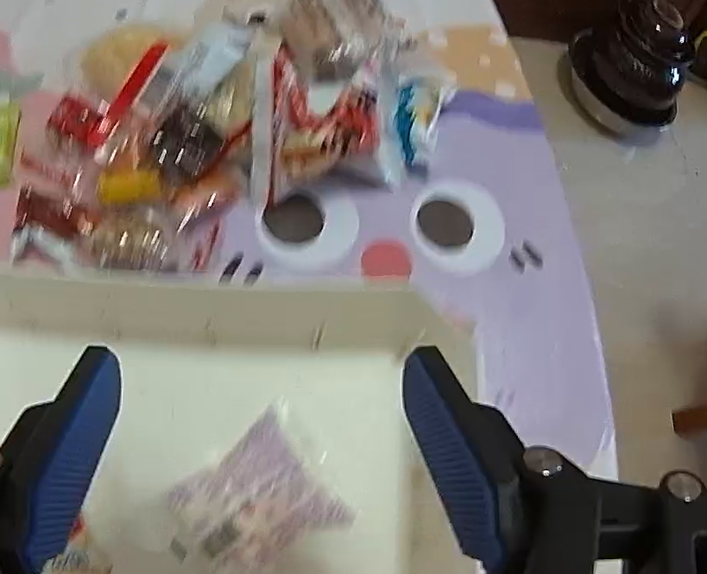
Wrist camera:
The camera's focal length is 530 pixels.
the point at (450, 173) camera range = 0.361m
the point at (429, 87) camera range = 0.356m
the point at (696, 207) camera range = 1.230m
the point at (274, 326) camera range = 0.276m
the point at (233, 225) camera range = 0.329m
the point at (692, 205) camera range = 1.230m
